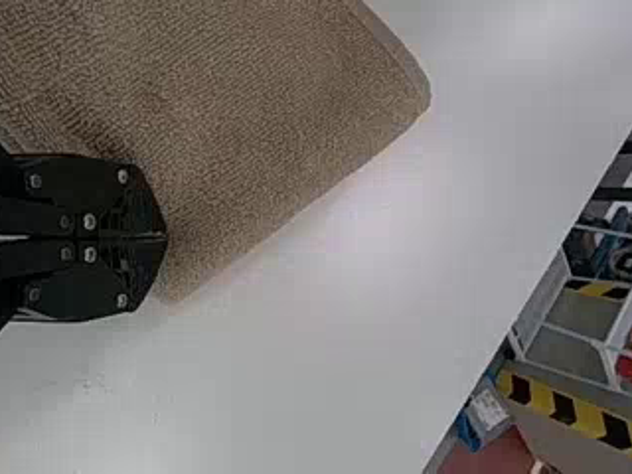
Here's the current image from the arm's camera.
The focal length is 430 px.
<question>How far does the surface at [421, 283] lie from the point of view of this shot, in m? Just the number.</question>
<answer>0.351</answer>
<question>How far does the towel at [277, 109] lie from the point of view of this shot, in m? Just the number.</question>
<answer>0.228</answer>
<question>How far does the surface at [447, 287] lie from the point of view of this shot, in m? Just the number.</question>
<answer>0.373</answer>
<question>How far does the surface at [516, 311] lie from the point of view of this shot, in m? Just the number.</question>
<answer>0.448</answer>
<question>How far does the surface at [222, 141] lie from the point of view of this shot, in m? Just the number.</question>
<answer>0.215</answer>
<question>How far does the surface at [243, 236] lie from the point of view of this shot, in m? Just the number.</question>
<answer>0.228</answer>
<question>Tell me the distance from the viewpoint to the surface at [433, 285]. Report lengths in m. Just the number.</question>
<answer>0.360</answer>
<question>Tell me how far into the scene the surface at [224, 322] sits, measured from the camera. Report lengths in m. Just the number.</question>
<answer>0.248</answer>
